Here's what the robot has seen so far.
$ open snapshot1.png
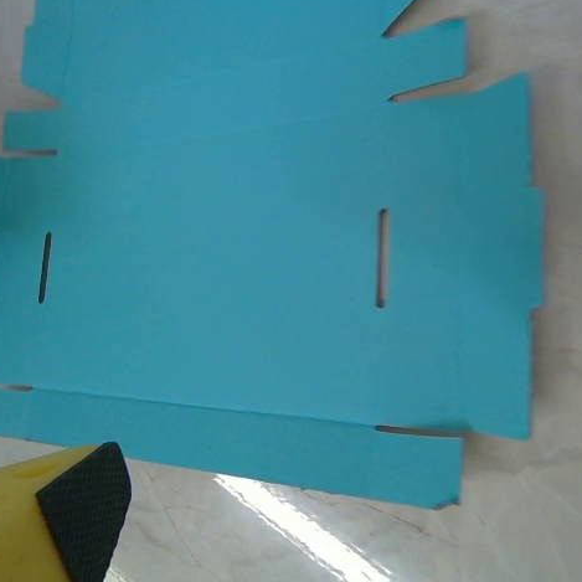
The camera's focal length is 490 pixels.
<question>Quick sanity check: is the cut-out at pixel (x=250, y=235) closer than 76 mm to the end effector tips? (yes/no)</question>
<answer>no</answer>
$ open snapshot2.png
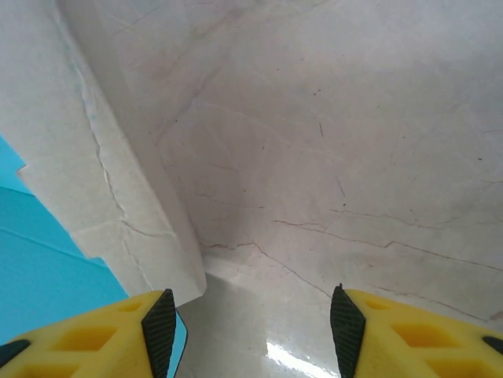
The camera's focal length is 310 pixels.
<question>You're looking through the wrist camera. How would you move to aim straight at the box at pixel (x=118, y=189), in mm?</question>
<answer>44 mm to the left; 28 mm up</answer>
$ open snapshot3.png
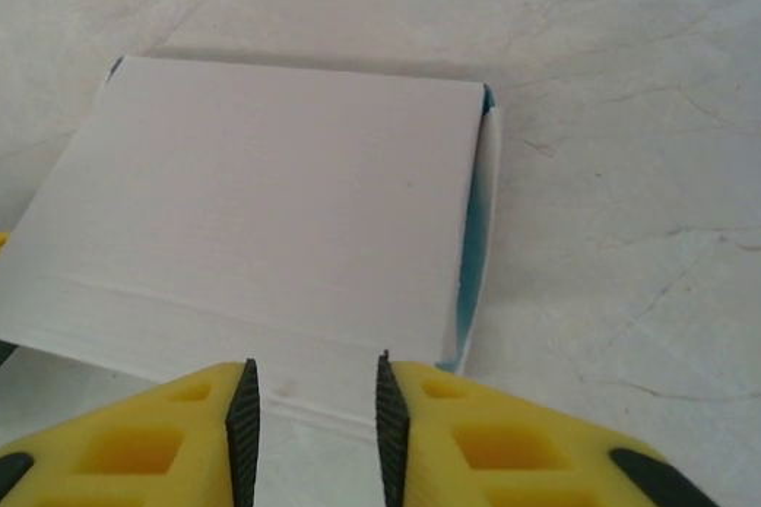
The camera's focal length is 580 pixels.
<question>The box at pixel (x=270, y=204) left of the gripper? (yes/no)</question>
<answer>yes</answer>
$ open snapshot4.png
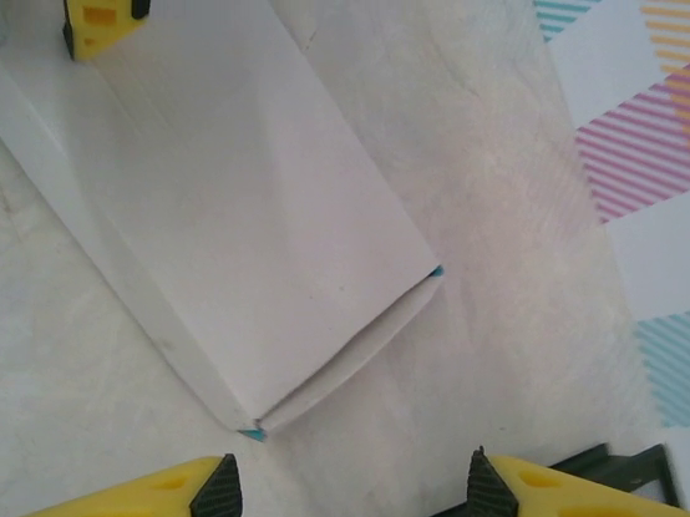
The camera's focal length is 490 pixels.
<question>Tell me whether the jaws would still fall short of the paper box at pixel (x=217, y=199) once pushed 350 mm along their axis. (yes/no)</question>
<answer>no</answer>
